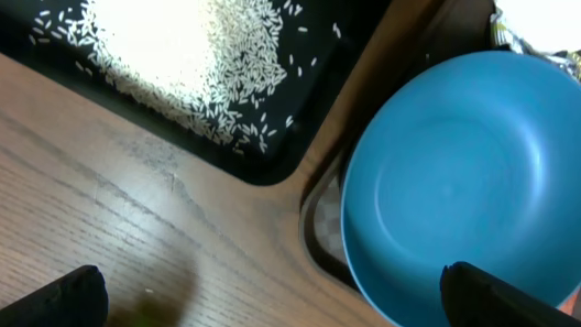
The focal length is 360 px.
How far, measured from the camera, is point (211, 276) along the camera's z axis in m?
0.27

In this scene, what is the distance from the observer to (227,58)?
9.59 inches

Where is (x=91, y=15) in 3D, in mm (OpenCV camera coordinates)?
(-130, -97, 224)

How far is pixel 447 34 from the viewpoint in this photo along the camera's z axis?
26.8 cm

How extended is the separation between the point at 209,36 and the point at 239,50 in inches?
0.86

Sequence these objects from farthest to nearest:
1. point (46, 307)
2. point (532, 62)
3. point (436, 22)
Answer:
point (436, 22) > point (532, 62) > point (46, 307)

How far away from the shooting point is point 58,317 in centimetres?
7.4

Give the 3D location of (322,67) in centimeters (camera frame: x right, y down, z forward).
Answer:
(2.3, -6.8, 25.6)

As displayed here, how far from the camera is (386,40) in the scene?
0.26 metres

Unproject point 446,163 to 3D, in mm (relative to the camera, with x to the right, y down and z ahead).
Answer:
(121, 0, 285)

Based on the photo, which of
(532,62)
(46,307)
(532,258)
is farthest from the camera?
(532,258)

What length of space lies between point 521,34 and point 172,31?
250 millimetres

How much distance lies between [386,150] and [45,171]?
244 millimetres

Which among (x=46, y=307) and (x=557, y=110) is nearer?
(x=46, y=307)

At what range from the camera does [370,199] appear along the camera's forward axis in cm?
27.6

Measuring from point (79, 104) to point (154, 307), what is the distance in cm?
15.9

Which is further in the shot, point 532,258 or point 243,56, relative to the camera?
point 532,258

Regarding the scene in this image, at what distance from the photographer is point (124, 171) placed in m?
0.25

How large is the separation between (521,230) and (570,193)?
45 millimetres

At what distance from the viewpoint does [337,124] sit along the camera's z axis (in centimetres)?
26.7

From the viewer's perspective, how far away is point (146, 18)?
0.23 meters

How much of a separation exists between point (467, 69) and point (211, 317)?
259mm
